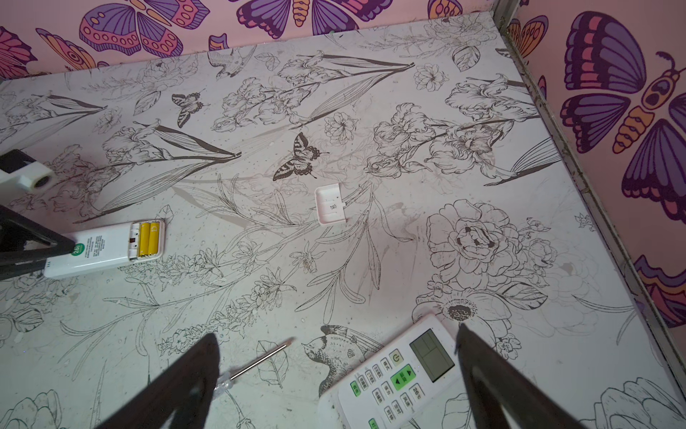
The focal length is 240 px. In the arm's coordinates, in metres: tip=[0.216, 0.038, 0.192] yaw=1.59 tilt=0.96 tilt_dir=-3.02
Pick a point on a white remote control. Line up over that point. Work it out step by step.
White remote control: pixel (100, 248)
Spot straight below the gripper: (360, 346)
Offset right in the picture ~ -0.342 m
Offset up in the picture ~ 0.112 m
Picture right, in the arm's axes = (cos(yaw), sin(yaw)) = (cos(1.59), sin(1.59)) = (-0.019, 1.000)
Picture up, in the arm's axes = (-sin(yaw), cos(yaw)) = (-1.000, -0.019)
Move = offset right * picture right + offset up * picture up = -0.342 * (-0.019, 1.000) + 0.112 * (-1.000, -0.019) = (-0.106, -0.344) m
New position = tip + move = (0.216, 0.038) + (-0.106, -0.344) = (0.110, -0.306) m
Length of the move = sqrt((-0.106)**2 + (-0.344)**2) = 0.360 m
Lined up before moving (within 0.02 m)? 0.360 >= 0.02, so no
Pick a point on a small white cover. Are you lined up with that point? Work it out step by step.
Small white cover: pixel (331, 204)
Spot straight below the gripper: (360, 346)
Offset right in the picture ~ -0.032 m
Offset up in the picture ~ 0.161 m
Picture right, in the arm's axes = (cos(yaw), sin(yaw)) = (cos(1.59), sin(1.59)) = (-0.019, 1.000)
Picture up, in the arm's axes = (-sin(yaw), cos(yaw)) = (-1.000, -0.019)
Move = offset right * picture right + offset up * picture up = -0.032 * (-0.019, 1.000) + 0.161 * (-1.000, -0.019) = (-0.160, -0.035) m
New position = tip + move = (0.216, 0.038) + (-0.160, -0.035) = (0.056, 0.003) m
Length of the move = sqrt((-0.160)**2 + (-0.035)**2) = 0.164 m
Lined up (within 0.02 m)? 0.164 >= 0.02, so no
